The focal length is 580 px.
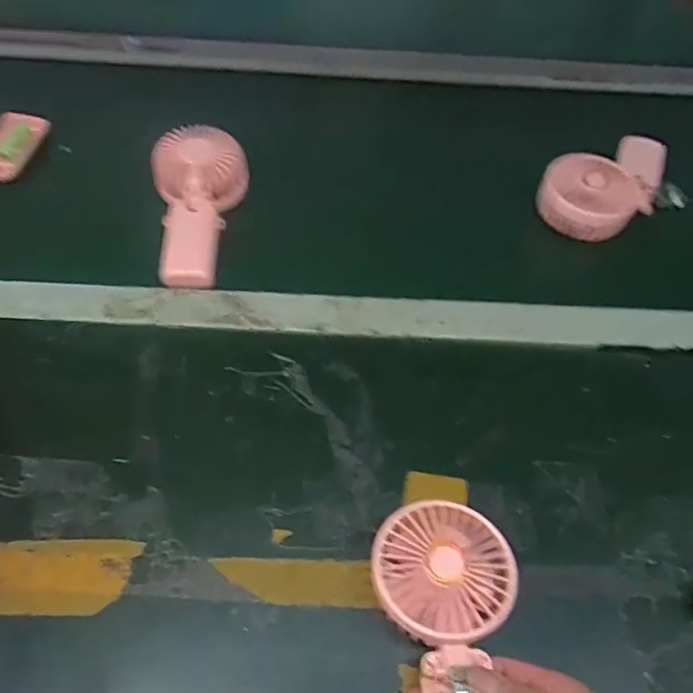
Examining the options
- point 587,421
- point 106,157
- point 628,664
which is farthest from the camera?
point 106,157

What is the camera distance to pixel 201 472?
425 mm

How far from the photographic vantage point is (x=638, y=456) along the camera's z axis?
0.46m

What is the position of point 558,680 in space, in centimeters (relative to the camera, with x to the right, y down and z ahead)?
(11.9, 18.9, 31.7)

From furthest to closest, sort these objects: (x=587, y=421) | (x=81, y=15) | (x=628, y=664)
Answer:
(x=81, y=15)
(x=587, y=421)
(x=628, y=664)

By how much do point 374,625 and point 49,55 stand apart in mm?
780

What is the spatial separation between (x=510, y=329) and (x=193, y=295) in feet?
0.94

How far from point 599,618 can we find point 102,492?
358mm

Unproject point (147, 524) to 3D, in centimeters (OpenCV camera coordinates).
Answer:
(-14.1, 12.7, 39.5)

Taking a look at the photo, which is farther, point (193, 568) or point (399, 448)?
point (399, 448)

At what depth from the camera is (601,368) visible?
51.0 cm

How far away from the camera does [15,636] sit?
1.131ft

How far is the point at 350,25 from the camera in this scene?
4.059ft

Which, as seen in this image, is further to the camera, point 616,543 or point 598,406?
point 598,406

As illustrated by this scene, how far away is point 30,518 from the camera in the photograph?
392 millimetres

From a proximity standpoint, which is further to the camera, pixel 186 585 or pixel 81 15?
pixel 81 15

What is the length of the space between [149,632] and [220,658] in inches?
1.96

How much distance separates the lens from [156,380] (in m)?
0.46

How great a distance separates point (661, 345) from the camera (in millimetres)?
535

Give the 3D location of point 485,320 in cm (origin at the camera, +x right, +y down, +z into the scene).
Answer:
(12.2, -2.1, 52.3)

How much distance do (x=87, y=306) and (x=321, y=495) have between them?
0.888 ft

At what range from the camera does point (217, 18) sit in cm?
129.8

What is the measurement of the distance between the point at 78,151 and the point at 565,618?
0.87m
